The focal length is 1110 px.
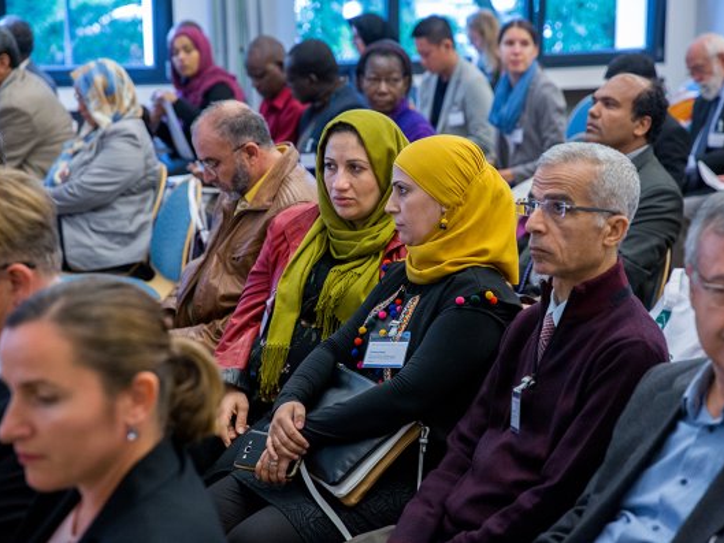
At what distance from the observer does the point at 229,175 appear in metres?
3.72

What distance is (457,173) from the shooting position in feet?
8.99

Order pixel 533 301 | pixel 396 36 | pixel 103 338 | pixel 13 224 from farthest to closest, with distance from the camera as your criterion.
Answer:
pixel 396 36 > pixel 533 301 > pixel 13 224 > pixel 103 338

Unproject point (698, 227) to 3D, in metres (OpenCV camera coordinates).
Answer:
(0.53, -0.07, 1.72)

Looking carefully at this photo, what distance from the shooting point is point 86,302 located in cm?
153

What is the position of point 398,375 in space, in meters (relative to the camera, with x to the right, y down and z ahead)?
(0.08, 0.24, 2.52)

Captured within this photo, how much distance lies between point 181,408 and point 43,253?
557 mm

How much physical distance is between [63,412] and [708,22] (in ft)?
28.5

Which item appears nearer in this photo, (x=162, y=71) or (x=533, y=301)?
(x=533, y=301)

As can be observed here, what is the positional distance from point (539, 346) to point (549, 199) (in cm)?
33

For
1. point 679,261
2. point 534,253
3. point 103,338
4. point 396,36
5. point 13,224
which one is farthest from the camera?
point 396,36

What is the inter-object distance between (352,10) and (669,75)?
109 inches

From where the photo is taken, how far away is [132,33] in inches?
354

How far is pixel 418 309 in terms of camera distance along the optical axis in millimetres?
2661

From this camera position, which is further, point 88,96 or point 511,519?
point 88,96

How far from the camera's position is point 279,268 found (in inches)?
133

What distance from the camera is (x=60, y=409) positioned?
148 cm

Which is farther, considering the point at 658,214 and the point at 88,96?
the point at 88,96

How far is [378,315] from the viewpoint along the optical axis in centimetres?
276

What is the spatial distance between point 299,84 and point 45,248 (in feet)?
13.0

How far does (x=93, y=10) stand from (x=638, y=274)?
650 cm

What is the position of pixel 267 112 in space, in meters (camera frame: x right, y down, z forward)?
(-0.58, -0.98, 6.85)

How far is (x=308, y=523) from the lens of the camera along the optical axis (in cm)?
247
